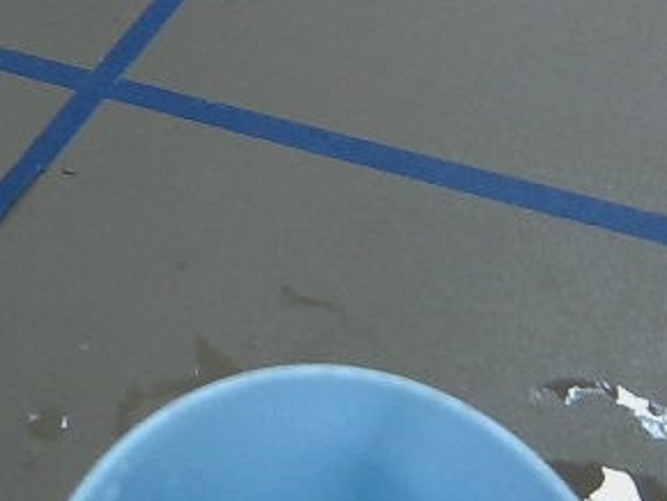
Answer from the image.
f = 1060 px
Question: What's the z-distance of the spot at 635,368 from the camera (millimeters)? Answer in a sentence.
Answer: It's 260 mm away.

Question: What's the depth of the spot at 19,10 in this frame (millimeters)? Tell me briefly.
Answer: Close to 355 mm.

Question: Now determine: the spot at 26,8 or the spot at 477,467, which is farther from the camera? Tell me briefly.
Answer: Looks like the spot at 26,8.

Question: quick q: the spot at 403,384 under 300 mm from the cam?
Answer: yes

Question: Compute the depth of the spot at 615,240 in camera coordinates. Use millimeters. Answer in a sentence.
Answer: I'd say 287 mm.

